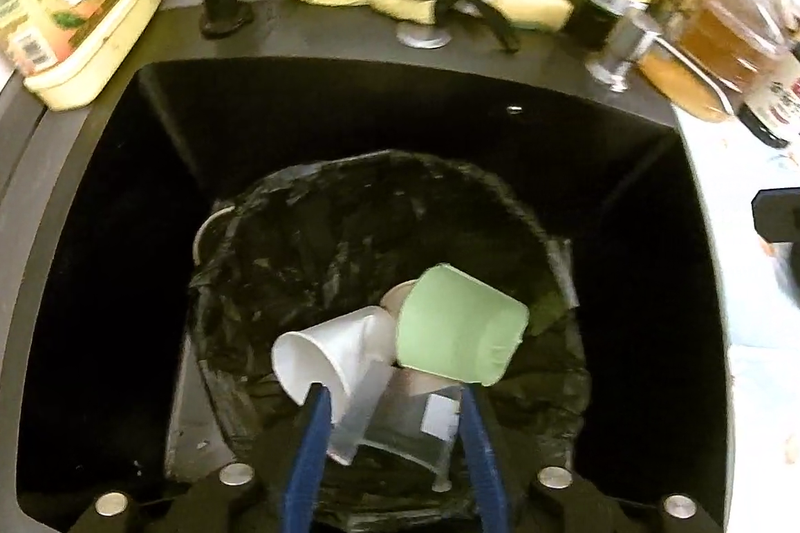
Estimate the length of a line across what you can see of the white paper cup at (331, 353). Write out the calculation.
Physical size ~ 9.8 cm
Endpoints: (291, 397), (375, 306)
Apparent size = sqrt((375 - 291)**2 + (397 - 306)**2) = 124 px
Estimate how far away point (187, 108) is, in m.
0.28
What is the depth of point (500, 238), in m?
0.30
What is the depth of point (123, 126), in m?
0.23
